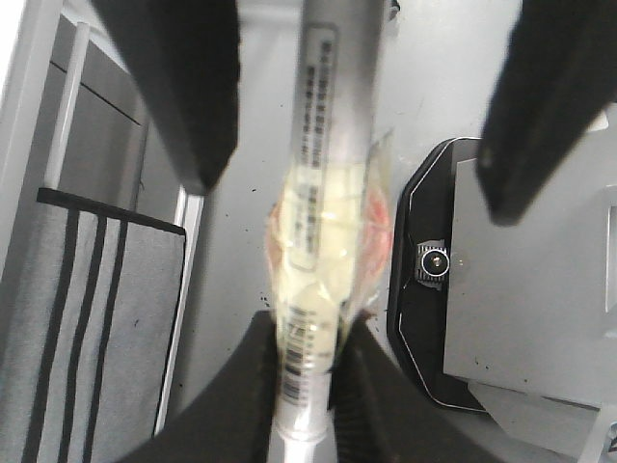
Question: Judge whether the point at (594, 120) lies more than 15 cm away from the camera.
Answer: nope

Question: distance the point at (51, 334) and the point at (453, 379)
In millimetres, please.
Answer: ~707 mm

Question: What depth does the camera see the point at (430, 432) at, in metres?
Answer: Depth: 0.069 m.

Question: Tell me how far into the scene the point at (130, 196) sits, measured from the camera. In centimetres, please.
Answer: The depth is 105.4 cm.

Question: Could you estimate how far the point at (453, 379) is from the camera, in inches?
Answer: That's 34.1 in.

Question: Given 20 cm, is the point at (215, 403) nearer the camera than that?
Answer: yep

